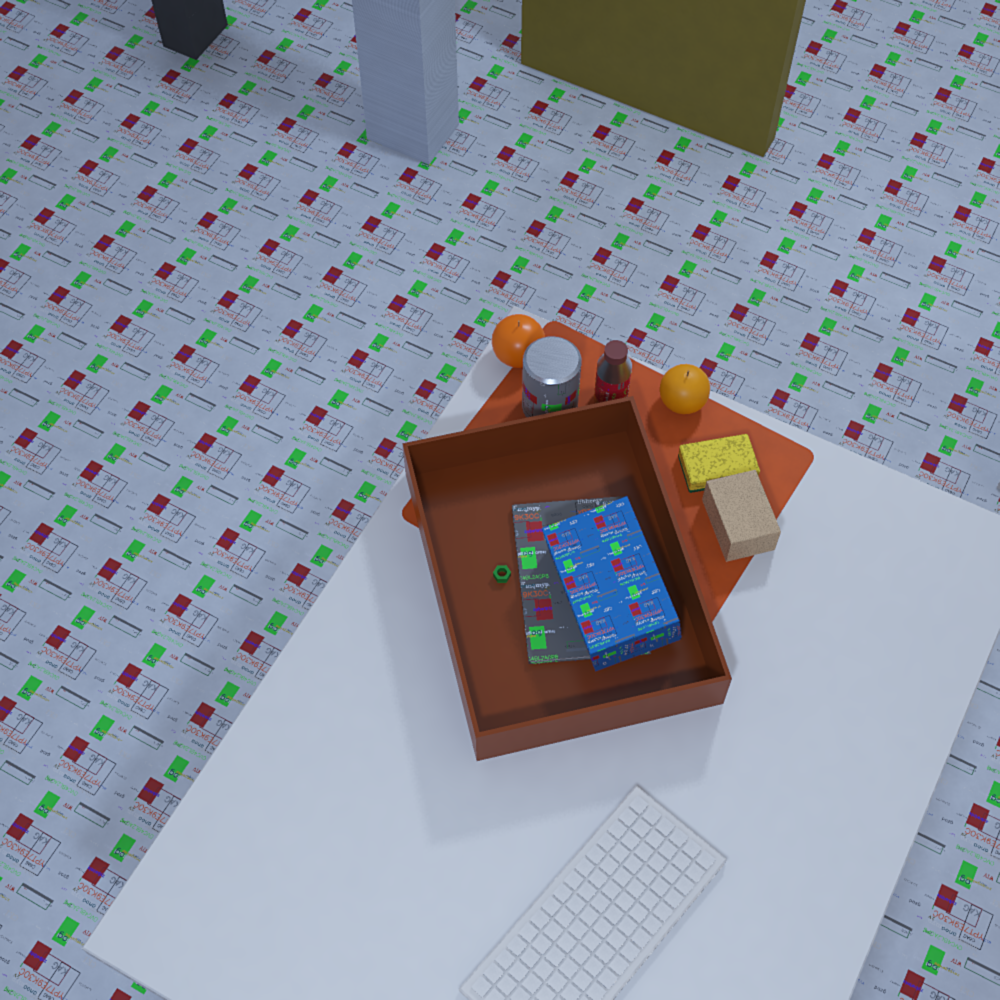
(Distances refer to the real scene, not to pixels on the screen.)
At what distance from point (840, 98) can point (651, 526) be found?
198.7cm

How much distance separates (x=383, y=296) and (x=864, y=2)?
4.825 feet

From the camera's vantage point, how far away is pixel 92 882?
2.540 metres

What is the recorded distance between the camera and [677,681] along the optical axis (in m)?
1.752

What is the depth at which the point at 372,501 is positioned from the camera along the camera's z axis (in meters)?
2.922

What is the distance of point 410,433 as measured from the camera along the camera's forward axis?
9.851 ft

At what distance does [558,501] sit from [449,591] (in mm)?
183

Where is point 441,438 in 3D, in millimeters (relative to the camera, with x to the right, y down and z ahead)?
(-73, -77, 1839)

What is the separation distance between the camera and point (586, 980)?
5.135 ft

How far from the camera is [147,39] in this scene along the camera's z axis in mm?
3573

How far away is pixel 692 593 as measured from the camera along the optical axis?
69.07 inches

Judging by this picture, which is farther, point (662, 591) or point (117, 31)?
point (117, 31)

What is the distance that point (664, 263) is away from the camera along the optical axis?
3.224 m

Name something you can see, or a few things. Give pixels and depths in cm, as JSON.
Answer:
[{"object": "can", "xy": [550, 376], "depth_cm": 184.4}, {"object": "box", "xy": [612, 583], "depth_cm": 172.8}]

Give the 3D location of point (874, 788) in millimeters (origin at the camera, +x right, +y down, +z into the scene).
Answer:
(430, 331, 1689)

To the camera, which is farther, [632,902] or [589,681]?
[589,681]

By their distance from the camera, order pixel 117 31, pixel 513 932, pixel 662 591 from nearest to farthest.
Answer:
pixel 513 932, pixel 662 591, pixel 117 31

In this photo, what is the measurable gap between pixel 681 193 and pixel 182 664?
5.019ft
